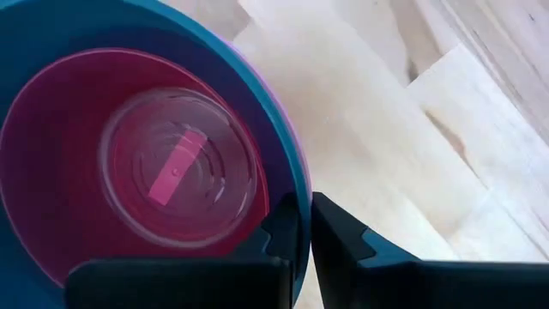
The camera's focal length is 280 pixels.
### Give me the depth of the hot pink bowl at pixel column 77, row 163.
14.9cm

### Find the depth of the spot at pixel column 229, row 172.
14.7cm

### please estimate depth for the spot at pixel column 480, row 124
18.5cm

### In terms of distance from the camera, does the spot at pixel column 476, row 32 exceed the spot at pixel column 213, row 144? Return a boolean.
true

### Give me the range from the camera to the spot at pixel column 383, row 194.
20.3cm

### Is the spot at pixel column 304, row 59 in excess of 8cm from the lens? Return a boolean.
true

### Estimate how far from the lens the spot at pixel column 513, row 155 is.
18.6cm

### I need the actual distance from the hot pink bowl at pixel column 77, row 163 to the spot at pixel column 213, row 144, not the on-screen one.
7.6cm

